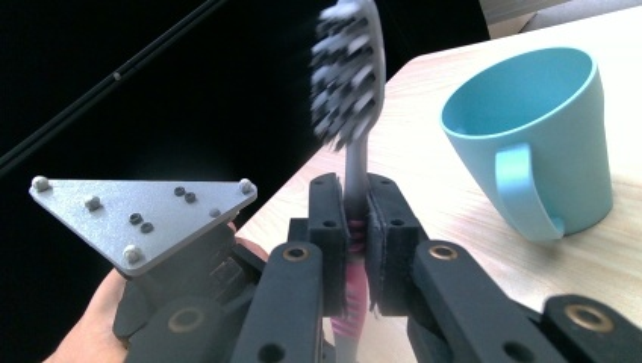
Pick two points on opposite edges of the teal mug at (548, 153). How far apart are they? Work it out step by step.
True size: about 12.3 cm
Opposite edges: (502, 60), (585, 227)
Apparent size = sqrt((585 - 502)^2 + (227 - 60)^2) = 186 px
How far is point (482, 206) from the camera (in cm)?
27.6
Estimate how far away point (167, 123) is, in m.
1.097
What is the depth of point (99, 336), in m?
0.144
